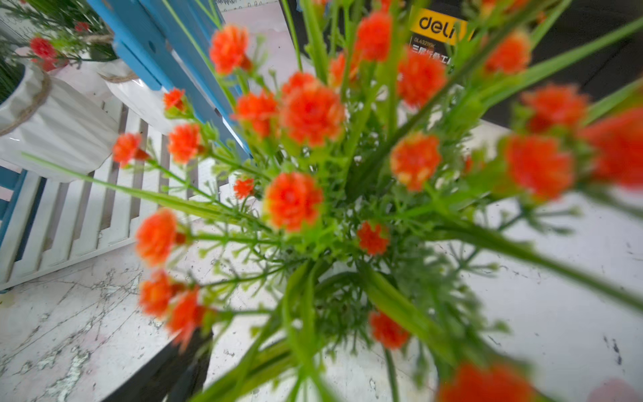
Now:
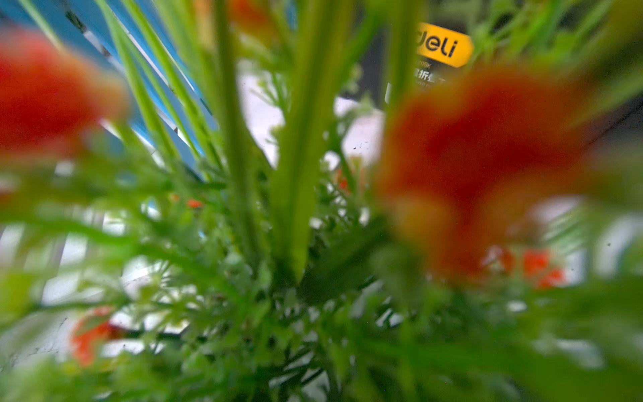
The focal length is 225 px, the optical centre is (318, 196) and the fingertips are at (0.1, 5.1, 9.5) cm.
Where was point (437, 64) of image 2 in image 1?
[440, 44]
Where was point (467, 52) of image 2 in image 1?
[462, 35]
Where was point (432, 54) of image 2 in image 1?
[436, 36]
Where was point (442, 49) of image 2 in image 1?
[444, 31]
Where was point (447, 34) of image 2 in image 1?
[447, 19]
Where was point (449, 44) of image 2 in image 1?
[449, 27]
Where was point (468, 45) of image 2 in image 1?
[463, 29]
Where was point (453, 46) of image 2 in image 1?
[453, 29]
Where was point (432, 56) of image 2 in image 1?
[436, 38]
